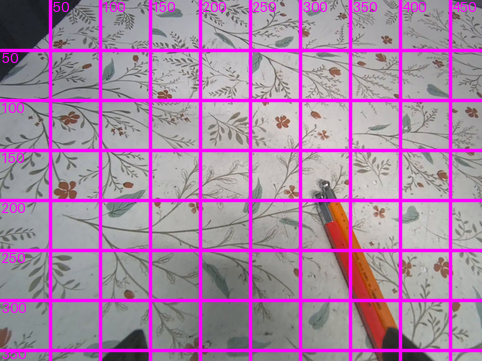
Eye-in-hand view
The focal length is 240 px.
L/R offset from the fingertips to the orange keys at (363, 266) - 3.2 inches to the right.
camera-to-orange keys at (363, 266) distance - 7.5 inches.
